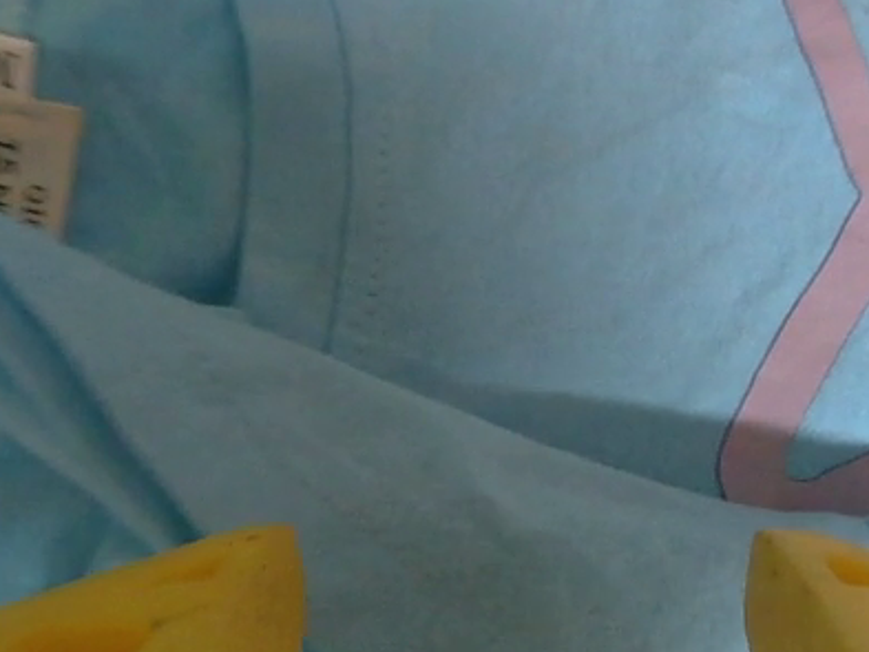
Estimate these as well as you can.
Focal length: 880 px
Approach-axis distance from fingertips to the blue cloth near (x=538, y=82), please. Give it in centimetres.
8.2cm forward.
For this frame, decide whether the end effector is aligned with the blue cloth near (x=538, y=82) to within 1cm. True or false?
false
